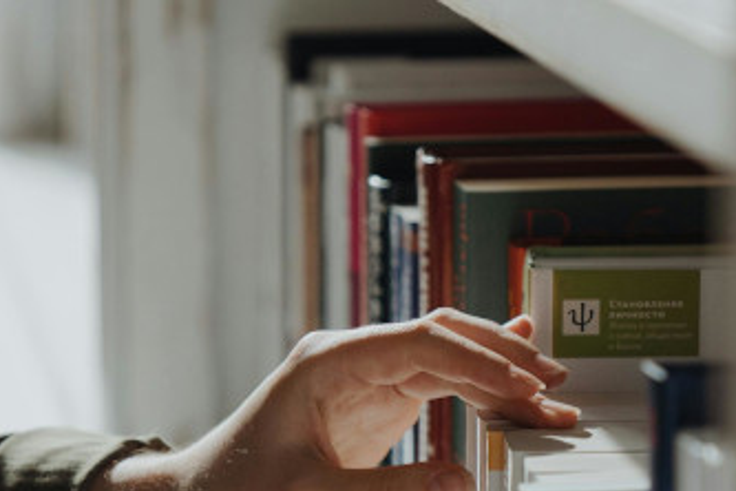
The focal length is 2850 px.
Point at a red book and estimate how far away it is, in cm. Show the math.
Location: (454, 127)
Opposite edges: (350, 191), (597, 102)
Size in pixels = sqrt((597 - 350)**2 + (191 - 102)**2) = 263 px
Actual size ~ 11.4 cm
Distance = focal length * actual size / size in pixels = 2850 * 11.4 / 263 = 123.5 cm
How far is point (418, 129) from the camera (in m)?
1.226
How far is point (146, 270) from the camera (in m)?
1.542
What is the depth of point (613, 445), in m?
0.940
